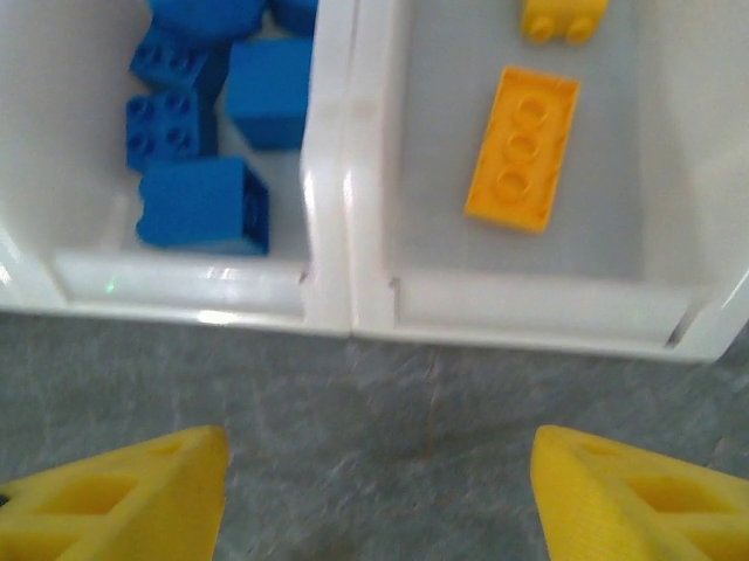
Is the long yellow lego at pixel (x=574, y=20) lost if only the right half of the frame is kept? no
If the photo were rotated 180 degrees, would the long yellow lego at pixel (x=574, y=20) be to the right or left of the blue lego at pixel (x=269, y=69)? left
